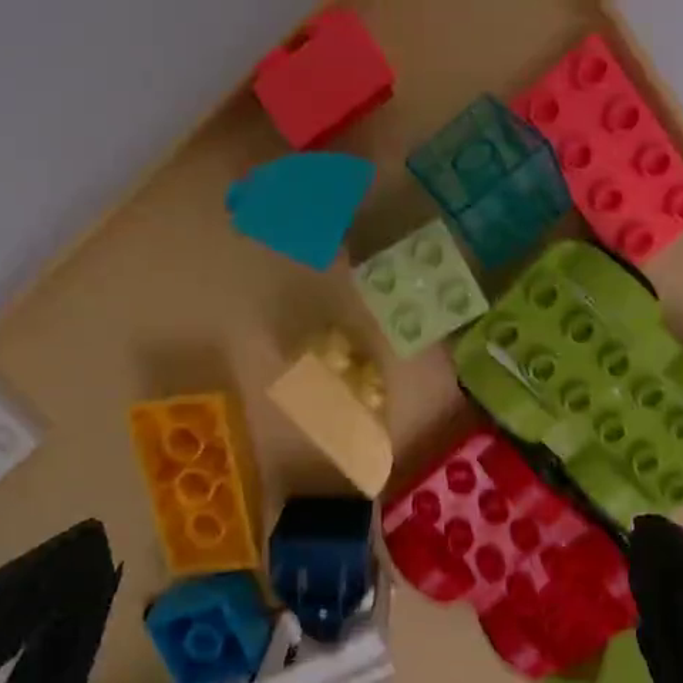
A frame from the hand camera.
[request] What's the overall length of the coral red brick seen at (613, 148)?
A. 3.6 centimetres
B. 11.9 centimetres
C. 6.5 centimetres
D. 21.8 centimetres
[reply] C
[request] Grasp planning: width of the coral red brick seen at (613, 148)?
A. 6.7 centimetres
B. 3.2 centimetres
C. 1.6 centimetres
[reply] B
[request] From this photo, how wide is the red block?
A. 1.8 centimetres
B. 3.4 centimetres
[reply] B
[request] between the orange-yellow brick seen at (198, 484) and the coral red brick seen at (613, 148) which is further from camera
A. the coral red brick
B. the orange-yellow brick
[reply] B
